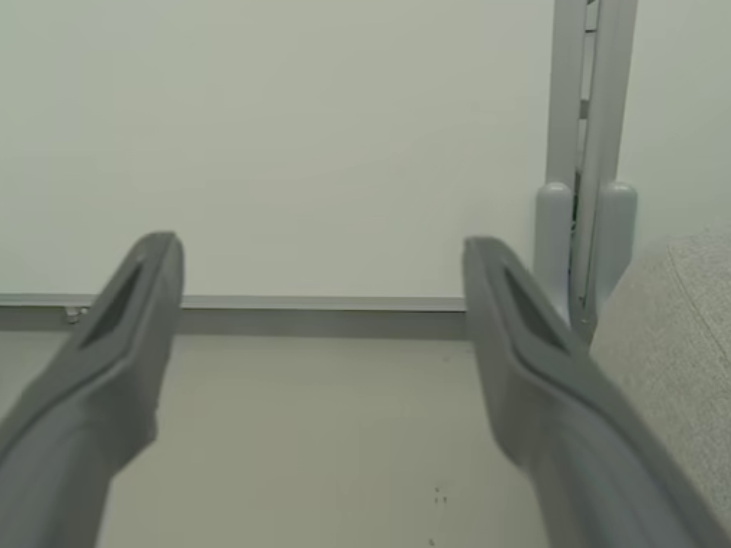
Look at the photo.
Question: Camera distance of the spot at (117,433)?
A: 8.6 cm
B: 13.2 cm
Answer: A

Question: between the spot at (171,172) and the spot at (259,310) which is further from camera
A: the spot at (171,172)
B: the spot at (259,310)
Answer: B

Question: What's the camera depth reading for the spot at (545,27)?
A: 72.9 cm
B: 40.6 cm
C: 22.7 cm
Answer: A

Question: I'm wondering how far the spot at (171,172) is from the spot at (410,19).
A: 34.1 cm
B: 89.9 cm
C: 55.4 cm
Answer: A

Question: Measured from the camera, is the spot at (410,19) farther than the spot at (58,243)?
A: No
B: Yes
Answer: A

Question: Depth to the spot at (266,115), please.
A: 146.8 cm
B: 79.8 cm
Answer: B

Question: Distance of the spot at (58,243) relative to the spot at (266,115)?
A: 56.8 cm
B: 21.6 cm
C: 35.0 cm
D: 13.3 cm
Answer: C

